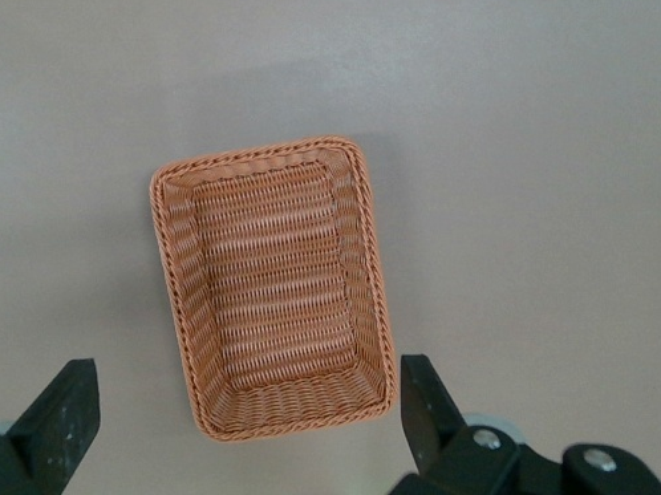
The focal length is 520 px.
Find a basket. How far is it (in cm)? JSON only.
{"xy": [264, 228], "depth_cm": 63.8}
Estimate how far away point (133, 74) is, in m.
0.625
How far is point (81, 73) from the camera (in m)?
0.625
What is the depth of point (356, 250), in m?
0.607
